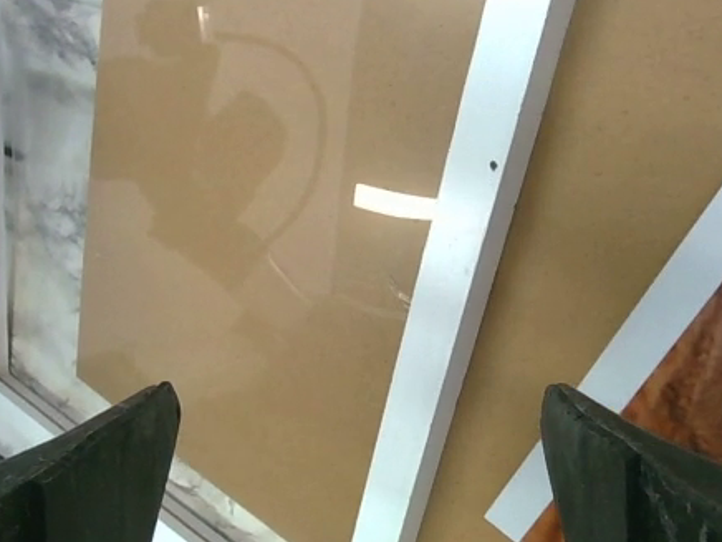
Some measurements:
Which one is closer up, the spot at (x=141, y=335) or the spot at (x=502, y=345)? The nearer one is the spot at (x=502, y=345).
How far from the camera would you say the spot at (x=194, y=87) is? 11.8 inches or so.
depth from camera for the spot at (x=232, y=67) That's 11.2 inches.
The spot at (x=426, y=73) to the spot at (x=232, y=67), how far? Around 3.8 inches.
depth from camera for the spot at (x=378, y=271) The camera is 10.1 inches from the spot at (x=378, y=271).
